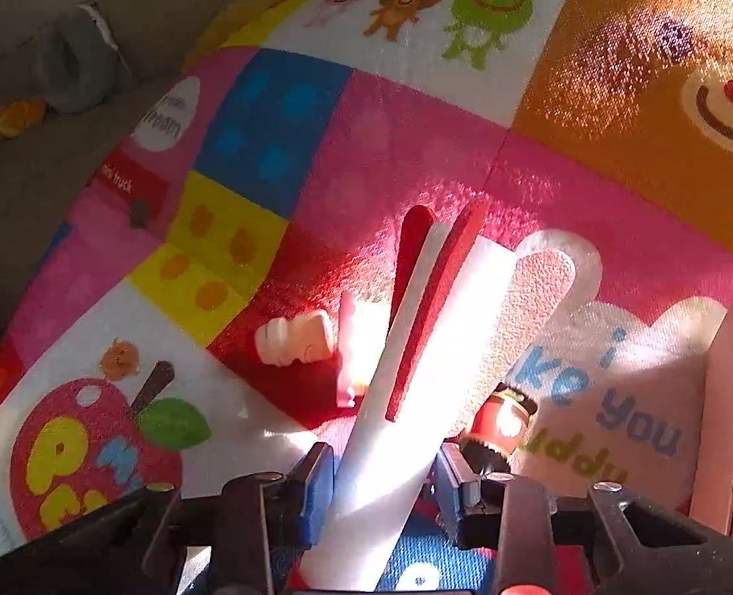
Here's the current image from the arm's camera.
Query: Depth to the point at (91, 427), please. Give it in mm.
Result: 255 mm.
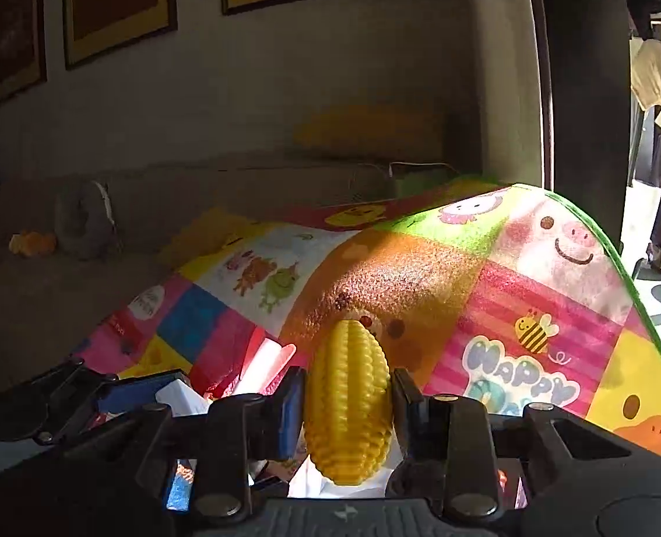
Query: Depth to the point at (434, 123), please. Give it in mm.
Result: 1009 mm.
